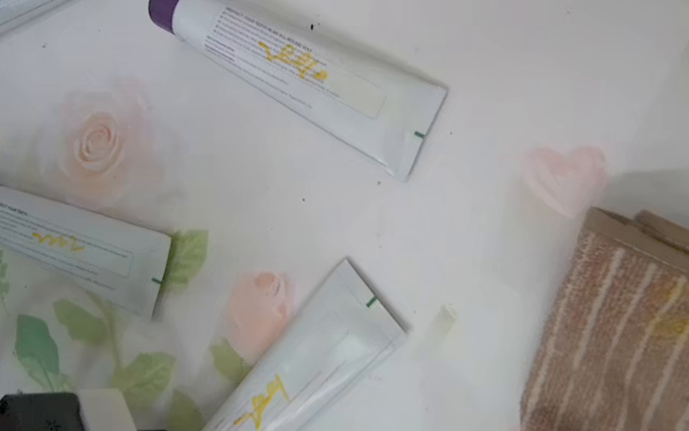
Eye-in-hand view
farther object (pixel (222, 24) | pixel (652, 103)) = pixel (222, 24)
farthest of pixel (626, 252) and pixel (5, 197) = pixel (5, 197)
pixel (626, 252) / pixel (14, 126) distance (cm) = 38.7
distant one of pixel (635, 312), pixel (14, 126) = pixel (14, 126)
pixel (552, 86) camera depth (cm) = 26.1
